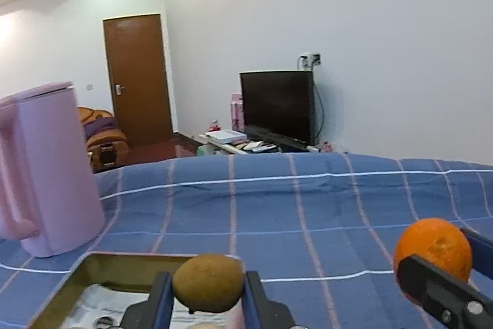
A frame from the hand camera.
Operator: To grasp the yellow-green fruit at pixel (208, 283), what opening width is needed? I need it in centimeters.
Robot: 2.8 centimeters
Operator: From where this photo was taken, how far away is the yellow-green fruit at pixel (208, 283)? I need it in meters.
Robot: 0.107 meters
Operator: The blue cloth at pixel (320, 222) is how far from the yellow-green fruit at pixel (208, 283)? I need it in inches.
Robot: 11.1 inches
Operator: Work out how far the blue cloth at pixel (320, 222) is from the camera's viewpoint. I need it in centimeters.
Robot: 34.9 centimeters
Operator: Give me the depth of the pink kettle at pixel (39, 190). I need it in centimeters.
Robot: 30.4 centimeters
